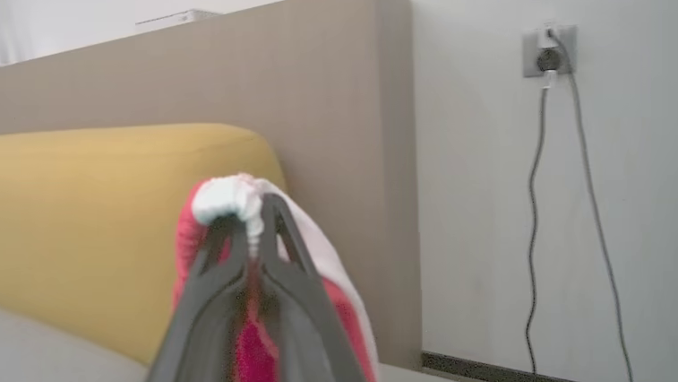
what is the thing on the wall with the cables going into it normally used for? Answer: it's used to supply electricity to plugged-in devices.
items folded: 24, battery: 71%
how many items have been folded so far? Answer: 24 items
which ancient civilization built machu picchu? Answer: the inca
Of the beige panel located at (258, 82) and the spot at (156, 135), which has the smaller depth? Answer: the spot at (156, 135)
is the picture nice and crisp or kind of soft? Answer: kind of soft and a bit blurry
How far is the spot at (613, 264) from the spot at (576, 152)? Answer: about 23.9 cm
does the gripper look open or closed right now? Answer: closed on some fabric
